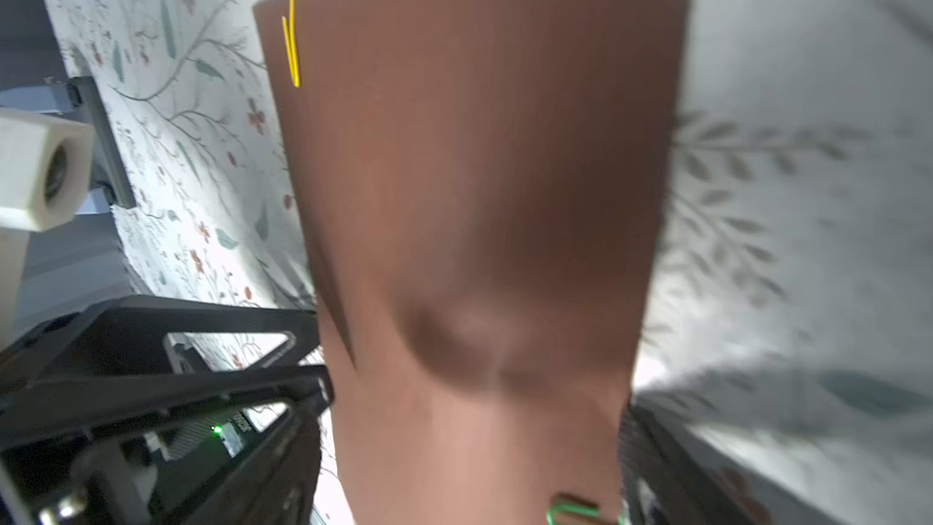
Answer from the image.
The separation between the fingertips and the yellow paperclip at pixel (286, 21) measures 13.1 cm.
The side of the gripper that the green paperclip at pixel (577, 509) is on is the right.
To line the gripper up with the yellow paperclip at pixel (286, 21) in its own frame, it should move 6.4 cm left and 7.9 cm up.
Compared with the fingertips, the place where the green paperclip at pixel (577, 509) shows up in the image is lower.
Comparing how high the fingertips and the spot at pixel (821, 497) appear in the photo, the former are higher.
